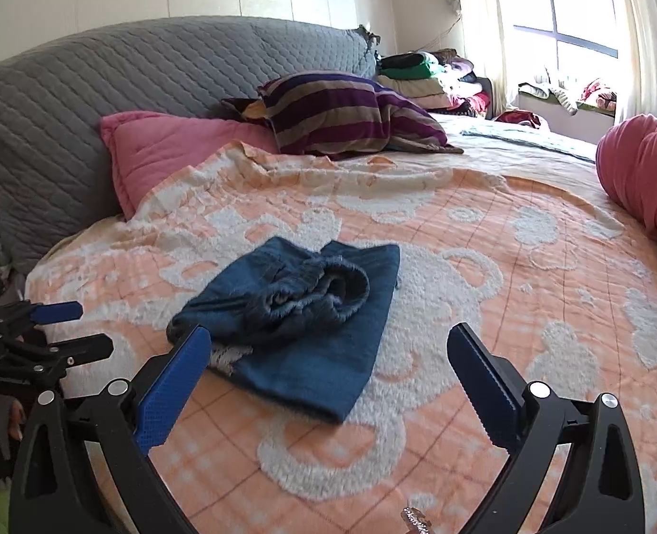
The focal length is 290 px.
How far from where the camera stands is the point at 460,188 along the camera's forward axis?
551 mm

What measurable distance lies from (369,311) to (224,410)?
0.540 ft

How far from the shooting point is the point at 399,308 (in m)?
0.310

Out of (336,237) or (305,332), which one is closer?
(305,332)

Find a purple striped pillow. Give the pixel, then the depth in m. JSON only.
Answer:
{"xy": [346, 115], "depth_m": 0.712}

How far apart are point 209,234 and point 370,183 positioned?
33.1 cm

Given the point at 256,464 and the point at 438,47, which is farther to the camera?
the point at 438,47

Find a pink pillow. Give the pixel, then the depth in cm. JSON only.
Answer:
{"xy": [174, 148], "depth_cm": 61.8}

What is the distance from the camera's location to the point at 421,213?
0.490 meters

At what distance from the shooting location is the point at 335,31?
1278 mm

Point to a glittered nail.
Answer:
(417, 529)

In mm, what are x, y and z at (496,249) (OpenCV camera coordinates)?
(249, -22, 383)

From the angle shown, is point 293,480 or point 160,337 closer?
point 293,480

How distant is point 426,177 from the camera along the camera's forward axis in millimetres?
559

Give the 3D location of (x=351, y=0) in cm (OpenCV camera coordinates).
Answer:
(18.3, -197.5, 150.5)

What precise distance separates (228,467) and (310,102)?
30.99 inches

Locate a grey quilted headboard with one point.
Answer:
[88,101]

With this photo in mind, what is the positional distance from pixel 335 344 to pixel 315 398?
6.1cm

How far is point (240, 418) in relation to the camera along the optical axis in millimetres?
210

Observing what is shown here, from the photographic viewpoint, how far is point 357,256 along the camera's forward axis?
0.366 metres

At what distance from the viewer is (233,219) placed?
53.7 centimetres

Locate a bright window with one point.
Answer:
[560, 5]
